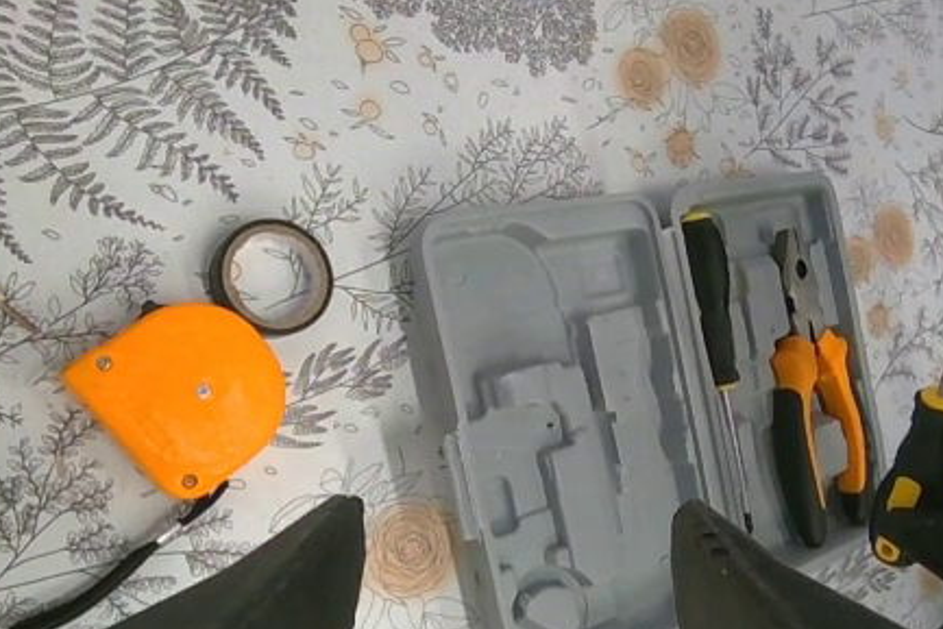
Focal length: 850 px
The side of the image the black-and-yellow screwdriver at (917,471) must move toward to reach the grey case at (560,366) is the left.
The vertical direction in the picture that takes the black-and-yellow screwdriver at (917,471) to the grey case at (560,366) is up.
